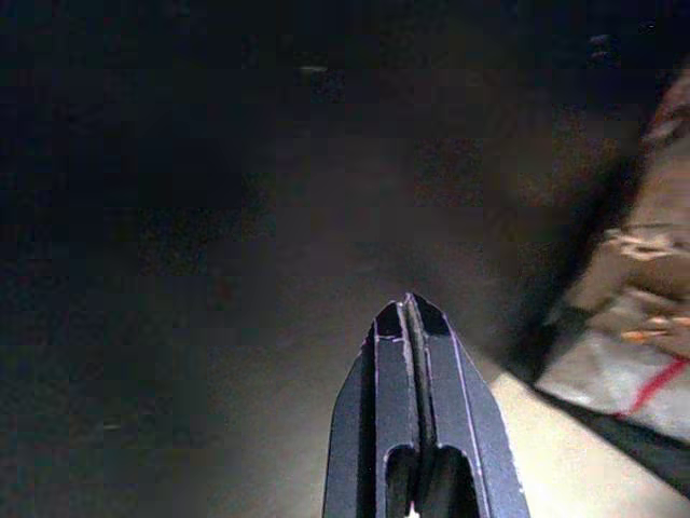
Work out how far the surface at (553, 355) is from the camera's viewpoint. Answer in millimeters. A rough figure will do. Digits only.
770

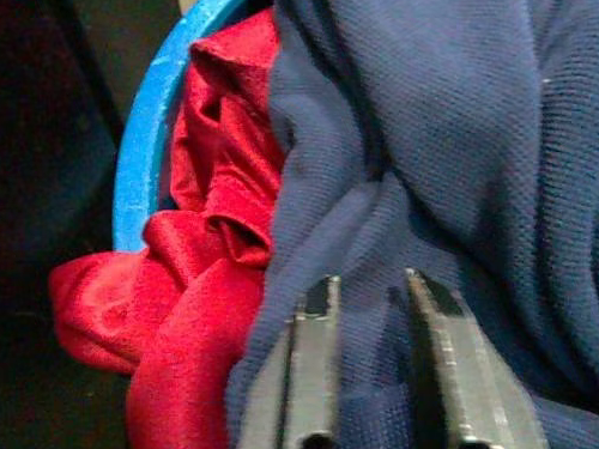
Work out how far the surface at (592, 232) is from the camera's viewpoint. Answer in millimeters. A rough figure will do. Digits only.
96

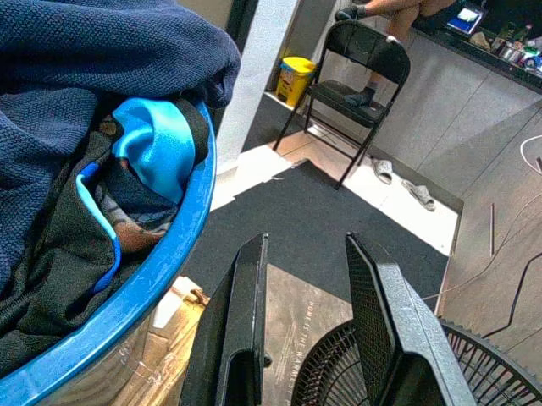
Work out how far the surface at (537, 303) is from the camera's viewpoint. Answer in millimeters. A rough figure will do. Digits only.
758

